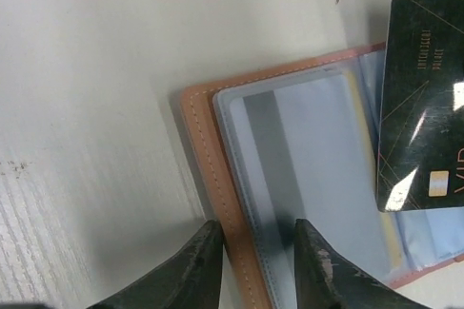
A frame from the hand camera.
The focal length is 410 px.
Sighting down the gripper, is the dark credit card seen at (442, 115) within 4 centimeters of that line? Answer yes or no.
no
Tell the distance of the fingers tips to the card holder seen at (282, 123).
about 4.0 centimeters
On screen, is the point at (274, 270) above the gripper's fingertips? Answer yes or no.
no
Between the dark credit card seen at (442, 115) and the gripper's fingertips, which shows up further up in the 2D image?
the dark credit card seen at (442, 115)
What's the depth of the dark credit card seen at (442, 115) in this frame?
about 16.4 centimeters
